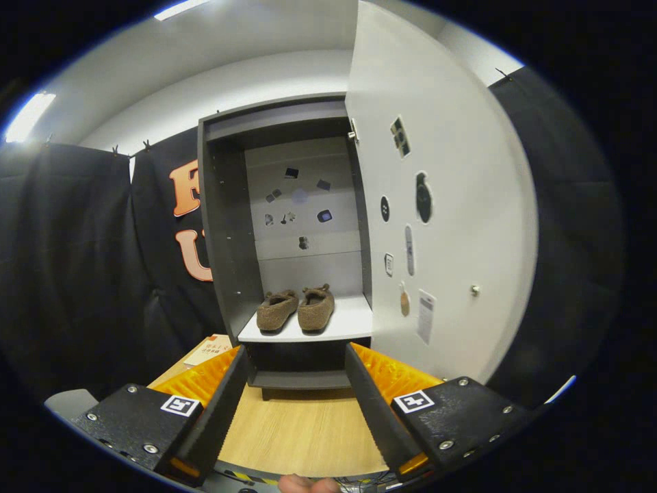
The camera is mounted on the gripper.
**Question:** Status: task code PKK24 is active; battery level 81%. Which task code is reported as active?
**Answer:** The active task code is PKK24.

**Question:** From this vantage point, how far off is the shoe cabinet at (223,226)? Use a full sentence.
**Answer:** The range from the camera to the shoe cabinet at (223,226) is 20.1 in.

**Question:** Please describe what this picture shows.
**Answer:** A fisheye view shows two gripper jaws in front of an open cabinet that holds a pair of brown shoes, with dark curtains hanging on either side.

**Question:** Find the distance between the white shelf at (350,322) and the camera. Use a full sentence.
**Answer:** The distance between the camera and the white shelf at (350,322) comes out to 21.5 in.

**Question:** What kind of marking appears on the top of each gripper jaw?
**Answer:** A black-and-white square marker

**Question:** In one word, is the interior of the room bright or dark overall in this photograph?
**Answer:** Bright

**Question:** What's the spatial distance between the shoe cabinet at (223,226) and point (217,202)? Use a full sentence.
**Answer:** The Euclidean distance from the shoe cabinet at (223,226) to point (217,202) measures 2.8 in.

**Question:** Where along the depth axis is point (323,207), counting from the camera? Use a full sentence.
**Answer:** Measured from the camera, point (323,207) is 28.6 in away.

